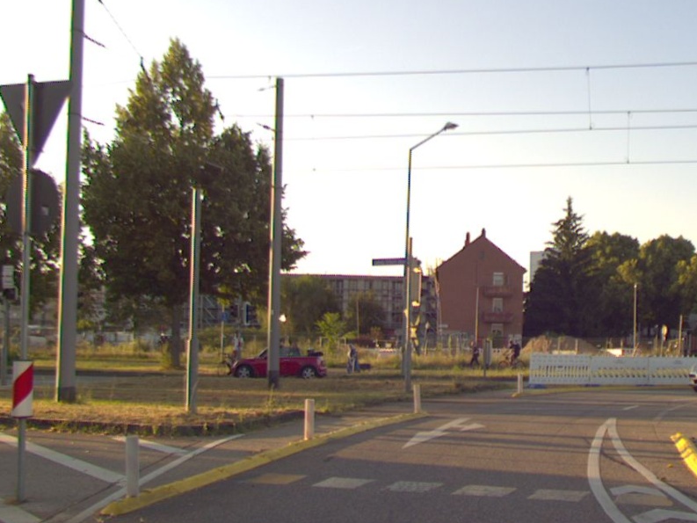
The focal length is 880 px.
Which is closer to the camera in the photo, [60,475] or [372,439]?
[60,475]

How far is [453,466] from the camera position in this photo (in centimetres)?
963

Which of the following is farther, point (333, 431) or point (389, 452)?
point (333, 431)

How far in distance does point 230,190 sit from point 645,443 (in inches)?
1256

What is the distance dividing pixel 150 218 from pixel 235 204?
14.5ft

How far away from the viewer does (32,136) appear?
27.3 feet

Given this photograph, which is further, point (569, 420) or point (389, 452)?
point (569, 420)

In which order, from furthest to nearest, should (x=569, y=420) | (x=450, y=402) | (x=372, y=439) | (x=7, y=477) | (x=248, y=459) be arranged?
(x=450, y=402) → (x=569, y=420) → (x=372, y=439) → (x=248, y=459) → (x=7, y=477)

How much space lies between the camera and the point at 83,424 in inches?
539

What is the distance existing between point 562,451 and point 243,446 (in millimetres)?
4291

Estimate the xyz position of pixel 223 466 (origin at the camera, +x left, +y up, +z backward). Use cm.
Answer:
(139, -227, -1013)

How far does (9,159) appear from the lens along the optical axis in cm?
4697

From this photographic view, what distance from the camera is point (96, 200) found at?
41.4 m

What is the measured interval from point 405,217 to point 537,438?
25.4 meters

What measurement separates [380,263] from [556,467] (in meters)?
14.7

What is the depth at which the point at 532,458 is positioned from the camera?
33.3ft

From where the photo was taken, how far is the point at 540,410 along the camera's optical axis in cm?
1828

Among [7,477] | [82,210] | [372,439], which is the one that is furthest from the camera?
[82,210]

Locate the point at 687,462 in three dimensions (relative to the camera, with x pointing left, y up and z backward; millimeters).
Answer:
(-3933, -2260, -9631)

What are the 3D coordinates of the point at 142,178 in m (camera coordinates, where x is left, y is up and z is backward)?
(8.67, 3.39, -39.70)

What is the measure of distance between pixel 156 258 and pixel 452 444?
31.2 m

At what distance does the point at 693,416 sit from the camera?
1633cm

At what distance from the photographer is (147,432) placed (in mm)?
12838
